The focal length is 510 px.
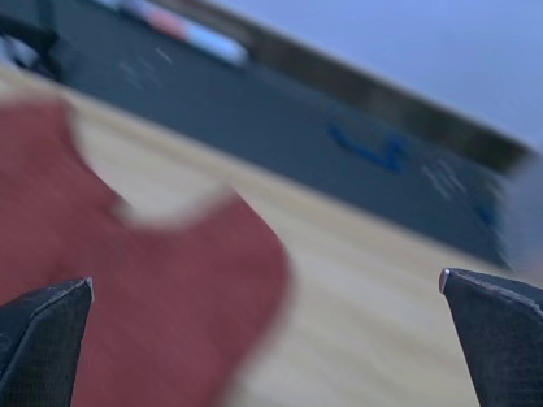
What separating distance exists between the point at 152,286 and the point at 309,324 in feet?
0.229

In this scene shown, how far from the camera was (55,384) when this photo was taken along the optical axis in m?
0.078

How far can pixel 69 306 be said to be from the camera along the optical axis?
0.087m

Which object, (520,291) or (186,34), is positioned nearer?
(520,291)

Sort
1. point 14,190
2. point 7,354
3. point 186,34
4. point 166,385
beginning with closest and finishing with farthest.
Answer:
1. point 7,354
2. point 166,385
3. point 14,190
4. point 186,34

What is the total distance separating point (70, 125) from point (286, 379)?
6.26 inches

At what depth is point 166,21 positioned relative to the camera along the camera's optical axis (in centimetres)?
108.6

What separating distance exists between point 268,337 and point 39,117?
0.153m

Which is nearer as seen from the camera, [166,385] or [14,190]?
[166,385]

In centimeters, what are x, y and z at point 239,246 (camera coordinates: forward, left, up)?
(23.1, 1.5, -2.0)

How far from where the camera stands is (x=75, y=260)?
0.217m

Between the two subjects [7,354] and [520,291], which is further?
[520,291]

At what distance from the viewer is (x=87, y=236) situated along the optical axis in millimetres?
224

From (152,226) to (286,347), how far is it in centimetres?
8.3

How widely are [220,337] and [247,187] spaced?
7.8 cm

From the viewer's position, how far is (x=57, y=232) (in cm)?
22.1

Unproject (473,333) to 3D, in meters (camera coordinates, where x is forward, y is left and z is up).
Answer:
(0.096, -0.037, -0.024)

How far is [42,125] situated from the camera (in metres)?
0.241

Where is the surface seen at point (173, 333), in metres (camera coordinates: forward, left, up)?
(0.204, 0.041, -0.054)

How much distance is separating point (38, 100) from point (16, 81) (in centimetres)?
2.3

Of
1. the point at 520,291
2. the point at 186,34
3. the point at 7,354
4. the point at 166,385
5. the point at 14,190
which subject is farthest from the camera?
the point at 186,34

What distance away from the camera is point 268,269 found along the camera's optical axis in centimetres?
22.8

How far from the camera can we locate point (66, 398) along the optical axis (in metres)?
0.086
